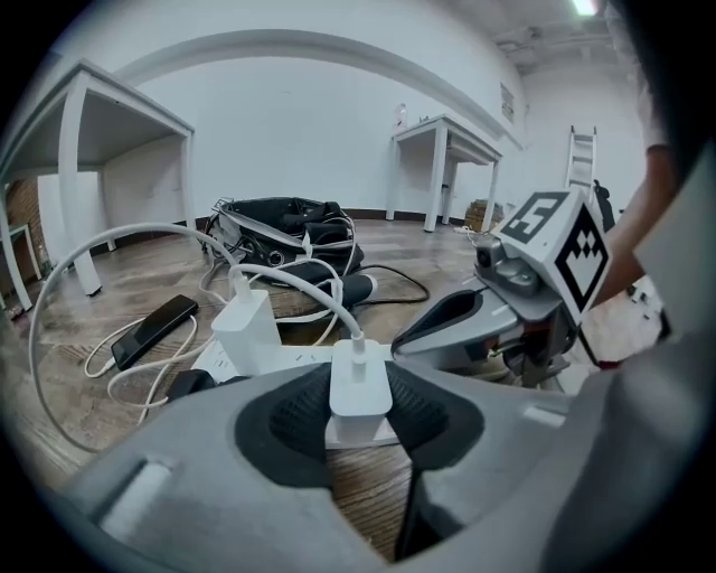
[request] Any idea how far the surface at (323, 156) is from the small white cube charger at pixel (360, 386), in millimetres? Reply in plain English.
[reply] distance from the surface at (323, 156) to the small white cube charger at pixel (360, 386) is roughly 1466mm
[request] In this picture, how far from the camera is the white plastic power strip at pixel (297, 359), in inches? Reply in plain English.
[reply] The white plastic power strip at pixel (297, 359) lies at roughly 6.0in from the camera.
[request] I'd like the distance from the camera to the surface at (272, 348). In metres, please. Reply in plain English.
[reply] The distance from the camera to the surface at (272, 348) is 0.142m.
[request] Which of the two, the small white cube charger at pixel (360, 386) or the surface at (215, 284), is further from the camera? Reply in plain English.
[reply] Between the surface at (215, 284) and the small white cube charger at pixel (360, 386), the one that lies farther from the camera is the surface at (215, 284).
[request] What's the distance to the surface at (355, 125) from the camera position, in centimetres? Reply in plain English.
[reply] The depth of the surface at (355, 125) is 105.3cm.
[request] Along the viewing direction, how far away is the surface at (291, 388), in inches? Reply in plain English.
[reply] The depth of the surface at (291, 388) is 2.4in.
